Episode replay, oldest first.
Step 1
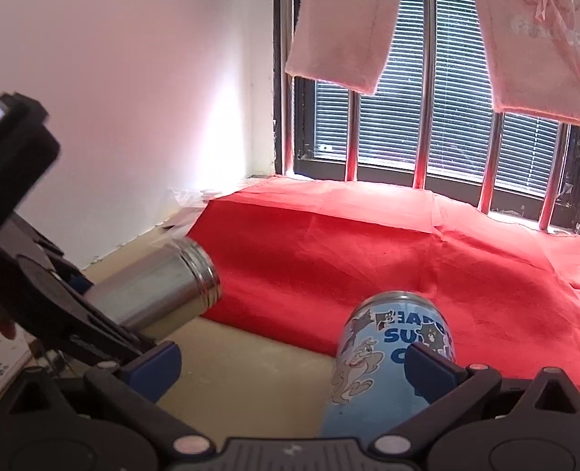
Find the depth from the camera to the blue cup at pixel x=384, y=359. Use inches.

6.5

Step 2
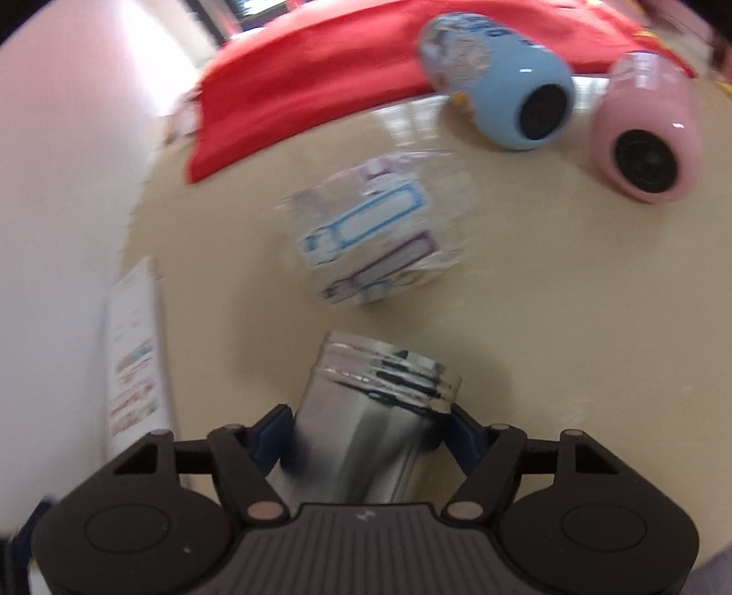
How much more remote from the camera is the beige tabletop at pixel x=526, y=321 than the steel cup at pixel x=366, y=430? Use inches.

2.4

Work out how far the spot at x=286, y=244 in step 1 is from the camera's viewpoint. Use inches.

16.1

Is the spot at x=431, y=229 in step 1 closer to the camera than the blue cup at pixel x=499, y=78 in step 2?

No.

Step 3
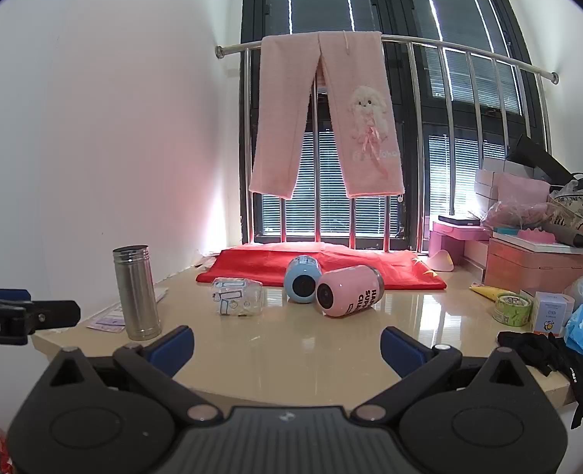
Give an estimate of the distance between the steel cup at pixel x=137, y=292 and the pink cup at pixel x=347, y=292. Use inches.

13.5

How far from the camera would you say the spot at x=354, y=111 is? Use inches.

35.4

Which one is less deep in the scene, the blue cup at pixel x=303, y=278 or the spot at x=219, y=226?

blue cup at pixel x=303, y=278

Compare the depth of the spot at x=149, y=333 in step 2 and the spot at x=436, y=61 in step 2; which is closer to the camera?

spot at x=436, y=61 in step 2

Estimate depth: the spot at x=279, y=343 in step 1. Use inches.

11.5

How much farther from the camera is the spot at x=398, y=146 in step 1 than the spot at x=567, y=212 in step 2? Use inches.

17.6

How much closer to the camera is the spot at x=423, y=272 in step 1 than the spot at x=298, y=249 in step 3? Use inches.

21.7

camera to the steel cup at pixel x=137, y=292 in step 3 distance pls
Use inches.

15.4

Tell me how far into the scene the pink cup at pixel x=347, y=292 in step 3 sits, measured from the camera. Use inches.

18.6

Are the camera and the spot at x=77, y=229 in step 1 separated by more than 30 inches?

No.

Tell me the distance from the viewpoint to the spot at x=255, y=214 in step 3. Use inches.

46.3

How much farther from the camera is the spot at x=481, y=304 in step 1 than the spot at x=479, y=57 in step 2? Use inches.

6.8

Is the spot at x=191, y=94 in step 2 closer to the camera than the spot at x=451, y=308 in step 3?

Yes.

